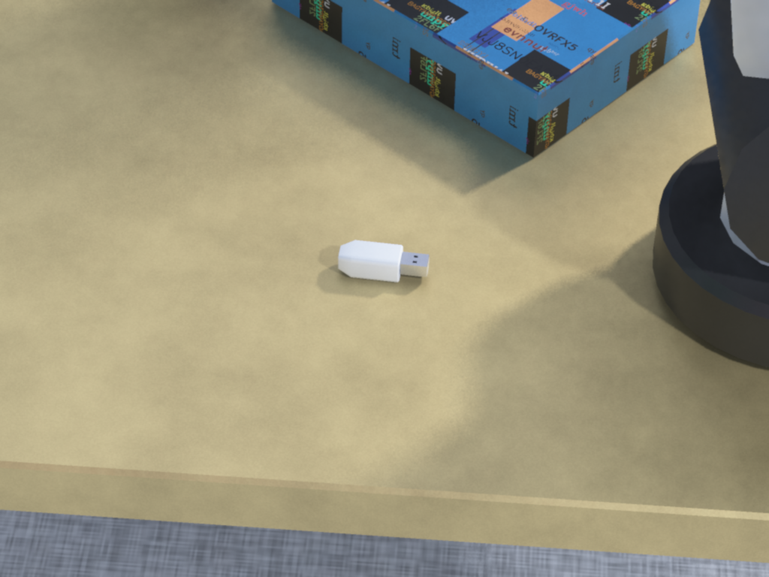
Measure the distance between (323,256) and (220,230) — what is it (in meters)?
0.049

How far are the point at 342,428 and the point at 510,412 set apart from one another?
7.0cm

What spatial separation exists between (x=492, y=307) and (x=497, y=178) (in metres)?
0.086

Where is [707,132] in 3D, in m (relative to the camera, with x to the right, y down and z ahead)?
(0.152, -0.074, 1.083)

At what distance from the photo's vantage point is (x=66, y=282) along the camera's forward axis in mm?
1002

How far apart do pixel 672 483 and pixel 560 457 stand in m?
0.046

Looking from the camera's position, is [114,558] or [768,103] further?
[114,558]

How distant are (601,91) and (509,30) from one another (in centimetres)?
5.3

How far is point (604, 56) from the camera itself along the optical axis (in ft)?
3.510

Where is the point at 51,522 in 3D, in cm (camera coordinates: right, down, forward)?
(-29.4, 20.6, 202.4)

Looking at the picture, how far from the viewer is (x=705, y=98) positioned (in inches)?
43.38

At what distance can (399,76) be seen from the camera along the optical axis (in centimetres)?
110.7

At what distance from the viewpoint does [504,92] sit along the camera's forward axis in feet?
3.468

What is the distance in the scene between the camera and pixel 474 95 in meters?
1.073

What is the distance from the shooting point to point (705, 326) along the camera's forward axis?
3.189ft

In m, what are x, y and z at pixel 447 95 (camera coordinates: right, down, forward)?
(0.030, -0.091, 1.089)

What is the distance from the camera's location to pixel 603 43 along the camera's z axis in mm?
1068

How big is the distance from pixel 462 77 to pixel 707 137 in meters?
0.119

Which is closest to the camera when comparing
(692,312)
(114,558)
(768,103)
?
(768,103)

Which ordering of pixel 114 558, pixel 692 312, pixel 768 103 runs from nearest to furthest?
1. pixel 768 103
2. pixel 692 312
3. pixel 114 558

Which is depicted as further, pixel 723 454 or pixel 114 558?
pixel 114 558

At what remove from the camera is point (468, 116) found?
1085mm
